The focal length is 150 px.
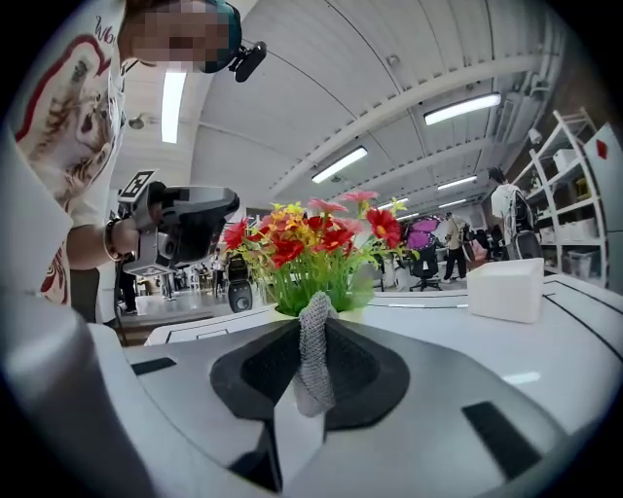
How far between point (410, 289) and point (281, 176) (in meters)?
3.848

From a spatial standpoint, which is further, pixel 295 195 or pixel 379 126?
pixel 295 195

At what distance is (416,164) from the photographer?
9.394 feet

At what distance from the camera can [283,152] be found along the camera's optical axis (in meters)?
2.419

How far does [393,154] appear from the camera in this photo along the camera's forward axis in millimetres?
2669

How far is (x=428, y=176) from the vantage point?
3537mm

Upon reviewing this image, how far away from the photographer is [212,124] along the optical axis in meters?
1.462

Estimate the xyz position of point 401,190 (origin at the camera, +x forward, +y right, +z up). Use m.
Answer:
(4.498, 3.059, 1.997)

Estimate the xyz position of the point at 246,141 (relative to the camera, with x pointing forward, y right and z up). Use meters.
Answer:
(1.985, -1.100, 1.741)

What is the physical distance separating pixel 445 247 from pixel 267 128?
6.215m

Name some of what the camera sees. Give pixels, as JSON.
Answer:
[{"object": "grey cloth", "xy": [309, 378]}]

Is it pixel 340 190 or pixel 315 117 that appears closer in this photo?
pixel 315 117

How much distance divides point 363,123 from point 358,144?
2.230 feet

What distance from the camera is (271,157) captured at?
250.2cm

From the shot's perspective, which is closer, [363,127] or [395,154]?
[363,127]

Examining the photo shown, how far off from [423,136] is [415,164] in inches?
35.97

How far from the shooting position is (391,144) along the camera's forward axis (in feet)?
7.750

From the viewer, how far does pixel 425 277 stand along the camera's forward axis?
2.438m
